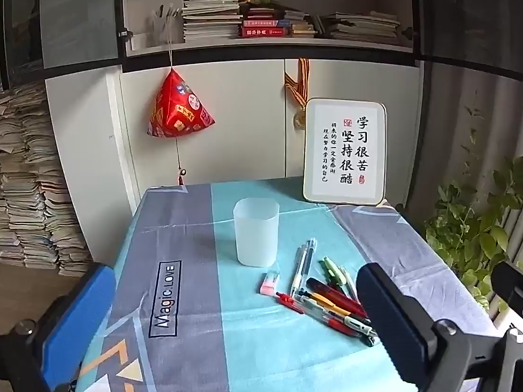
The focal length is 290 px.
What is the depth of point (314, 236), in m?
0.533
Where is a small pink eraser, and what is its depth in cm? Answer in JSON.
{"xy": [268, 286], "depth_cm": 41.0}
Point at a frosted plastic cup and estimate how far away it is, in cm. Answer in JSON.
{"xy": [252, 248], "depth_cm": 45.1}
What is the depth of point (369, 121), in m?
0.610
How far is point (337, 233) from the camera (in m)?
0.533
